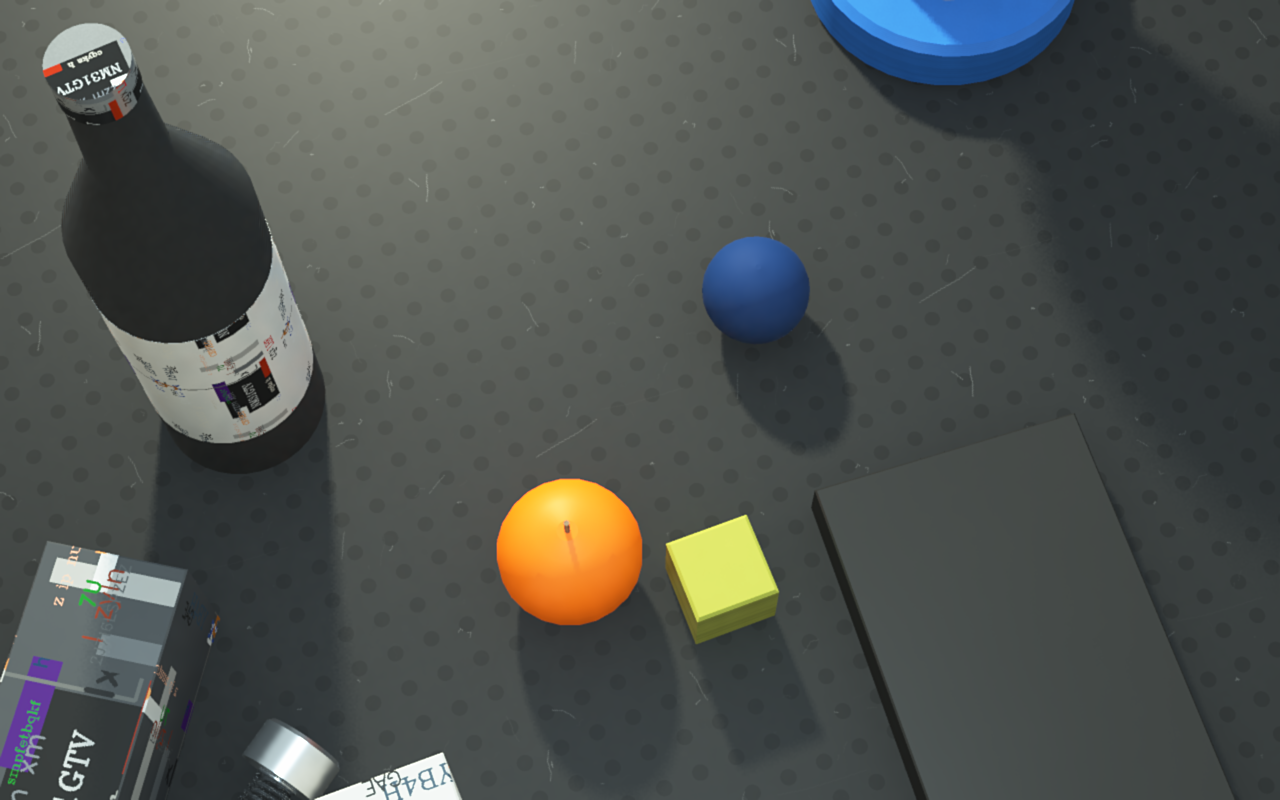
In the comparison between the ball seen at column 756, row 290 and the bottle seen at column 182, row 266, the closer to the camera is the bottle.
From where the picture was taken, the block seen at column 721, row 579 is about 935 millimetres away.
The estimated depth of the point at column 1243, row 78 from the camera is 1070 millimetres.
The point at column 177, row 645 lies at roughly 908 millimetres from the camera.
The range from the camera to the point at column 914, row 466 is 968 millimetres.
The distance separating the ball seen at column 756, row 290 and the bottle seen at column 182, row 266 is roughly 278 millimetres.
The depth at the point at column 729, row 301 is 981 millimetres.
The distance from the block seen at column 721, row 579 to the point at column 1019, row 533 is 135 millimetres.
